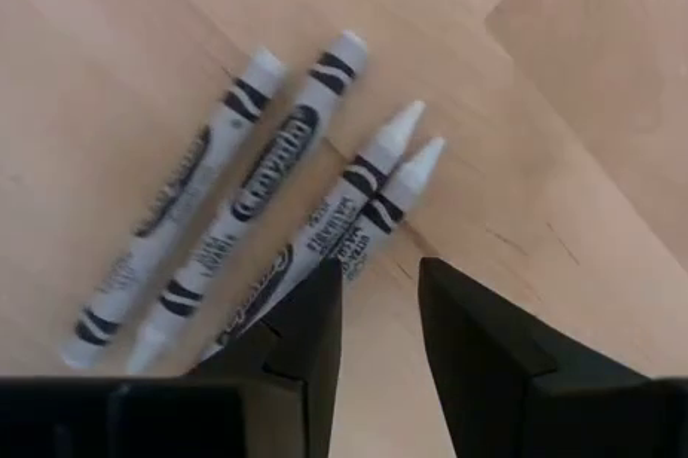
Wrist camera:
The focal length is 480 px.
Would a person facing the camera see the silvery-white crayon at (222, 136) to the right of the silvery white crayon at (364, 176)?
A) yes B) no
A

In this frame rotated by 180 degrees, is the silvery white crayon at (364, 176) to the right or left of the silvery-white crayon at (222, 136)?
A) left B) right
A

